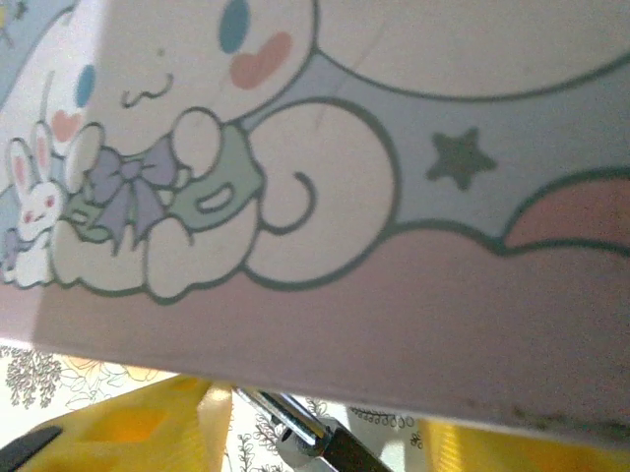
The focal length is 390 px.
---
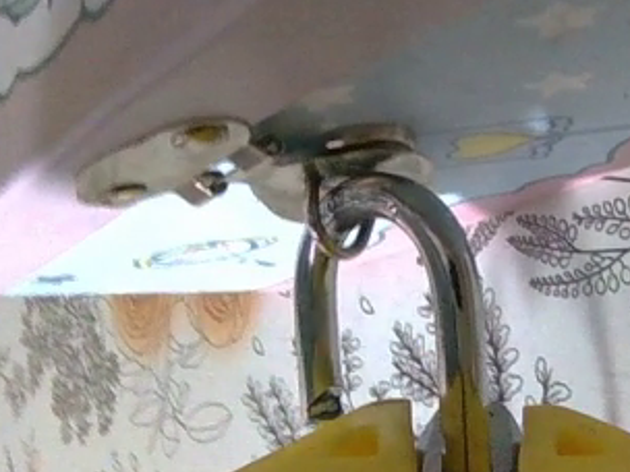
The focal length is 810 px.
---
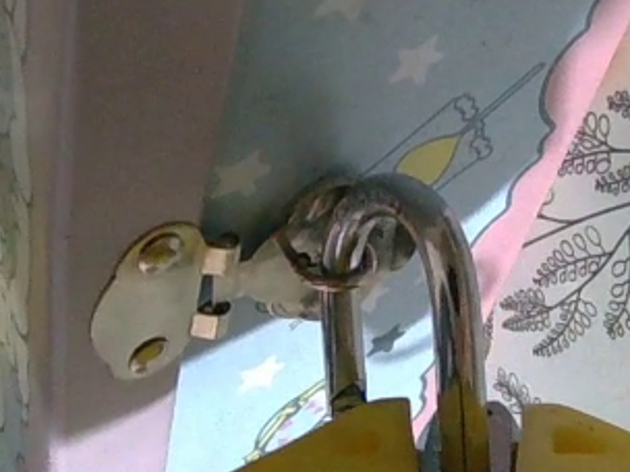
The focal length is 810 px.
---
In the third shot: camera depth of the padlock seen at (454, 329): 89 mm
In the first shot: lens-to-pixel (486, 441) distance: 59 mm
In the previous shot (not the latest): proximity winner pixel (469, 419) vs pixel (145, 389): Pixel (469, 419)
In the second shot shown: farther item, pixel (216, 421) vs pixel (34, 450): Pixel (34, 450)
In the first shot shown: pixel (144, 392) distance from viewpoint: 76 mm
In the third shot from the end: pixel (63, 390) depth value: 175 mm
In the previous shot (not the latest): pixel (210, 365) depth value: 199 mm
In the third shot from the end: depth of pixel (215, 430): 82 mm
